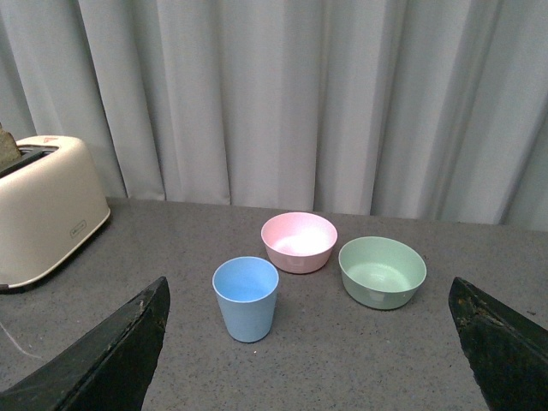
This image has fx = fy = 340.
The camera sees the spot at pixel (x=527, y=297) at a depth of 481 mm.
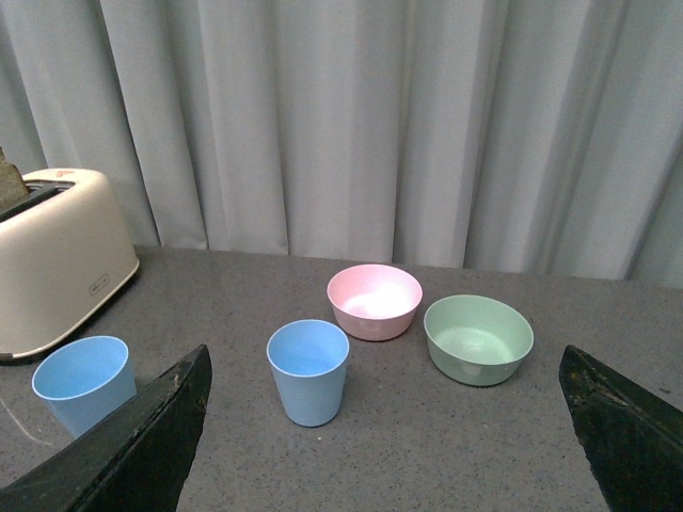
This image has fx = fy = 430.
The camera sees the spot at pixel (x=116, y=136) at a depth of 626 mm.
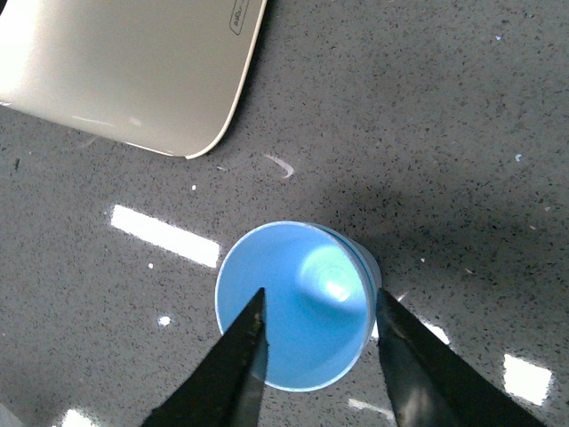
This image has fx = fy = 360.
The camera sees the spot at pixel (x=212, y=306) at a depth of 299 mm.
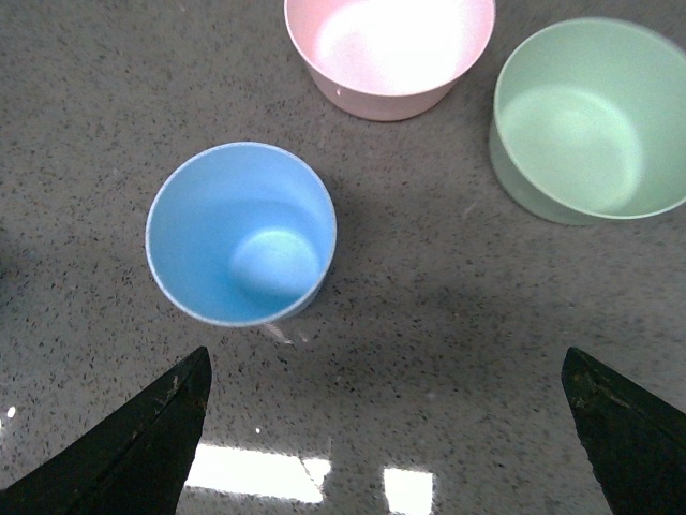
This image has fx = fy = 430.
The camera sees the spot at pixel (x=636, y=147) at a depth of 253 mm.
